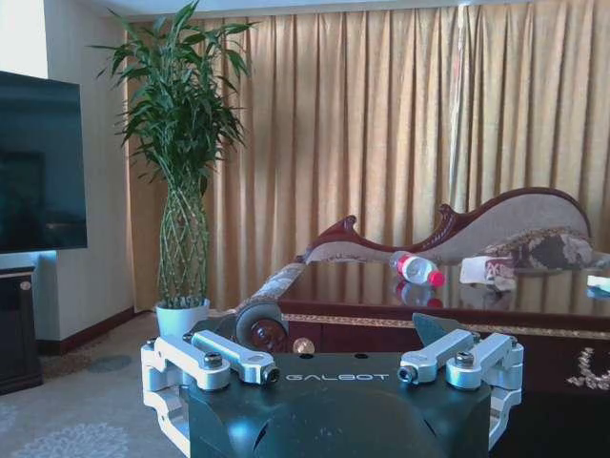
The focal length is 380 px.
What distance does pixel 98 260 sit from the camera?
2.698 m

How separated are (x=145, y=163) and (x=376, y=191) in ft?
5.917

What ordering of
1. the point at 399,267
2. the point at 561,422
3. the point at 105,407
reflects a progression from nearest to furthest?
1. the point at 561,422
2. the point at 399,267
3. the point at 105,407

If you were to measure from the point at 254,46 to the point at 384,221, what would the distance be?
163.6 centimetres

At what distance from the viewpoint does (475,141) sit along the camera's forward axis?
267.8 centimetres

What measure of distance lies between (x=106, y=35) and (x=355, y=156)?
2012 mm

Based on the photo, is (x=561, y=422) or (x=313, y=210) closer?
(x=561, y=422)

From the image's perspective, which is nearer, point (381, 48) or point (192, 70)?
point (192, 70)

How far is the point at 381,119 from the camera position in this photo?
2726mm

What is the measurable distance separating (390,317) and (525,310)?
247 millimetres

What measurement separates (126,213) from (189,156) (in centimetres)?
112.2

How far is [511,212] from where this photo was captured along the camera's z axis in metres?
2.139

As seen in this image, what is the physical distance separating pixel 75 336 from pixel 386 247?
2111mm

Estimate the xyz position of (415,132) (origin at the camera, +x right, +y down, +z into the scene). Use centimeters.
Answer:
(78.9, -74.1, 272.2)

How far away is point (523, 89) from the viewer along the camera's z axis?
2619 mm

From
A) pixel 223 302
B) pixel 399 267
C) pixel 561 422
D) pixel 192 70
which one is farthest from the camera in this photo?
pixel 223 302

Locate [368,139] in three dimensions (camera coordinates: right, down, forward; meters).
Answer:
(0.455, -0.694, 2.764)

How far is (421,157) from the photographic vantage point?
2713 millimetres

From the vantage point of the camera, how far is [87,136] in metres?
2.549

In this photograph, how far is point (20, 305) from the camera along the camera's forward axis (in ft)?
6.280

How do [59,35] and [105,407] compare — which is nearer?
[105,407]

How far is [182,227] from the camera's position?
2.273 m

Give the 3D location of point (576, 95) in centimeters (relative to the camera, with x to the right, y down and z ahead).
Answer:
(186.3, -95.5, 257.3)
